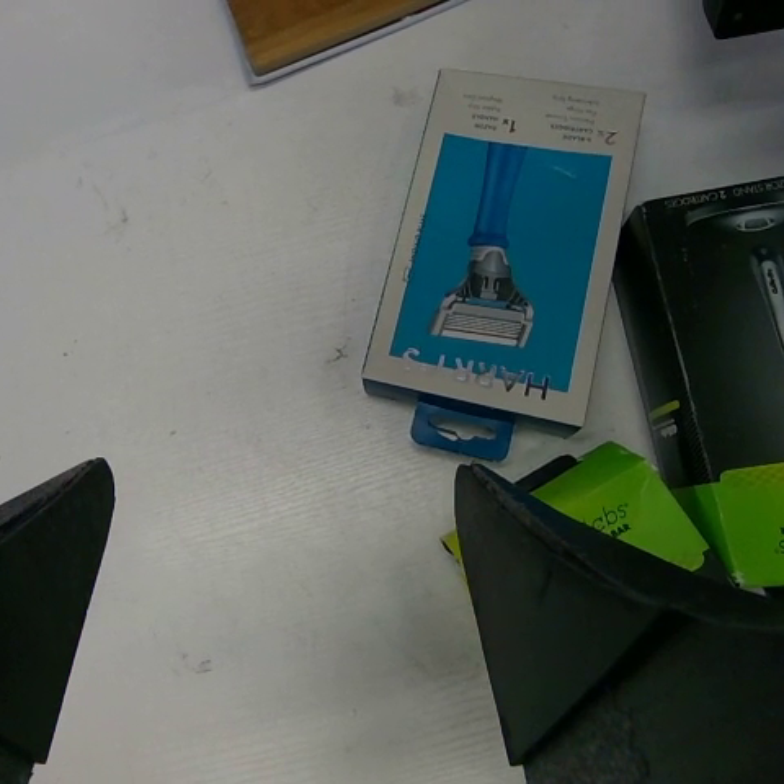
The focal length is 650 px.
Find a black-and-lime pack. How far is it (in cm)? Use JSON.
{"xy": [726, 268], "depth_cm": 29.6}
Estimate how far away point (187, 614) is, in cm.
35.4
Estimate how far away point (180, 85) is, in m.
0.428
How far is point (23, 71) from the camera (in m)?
0.451
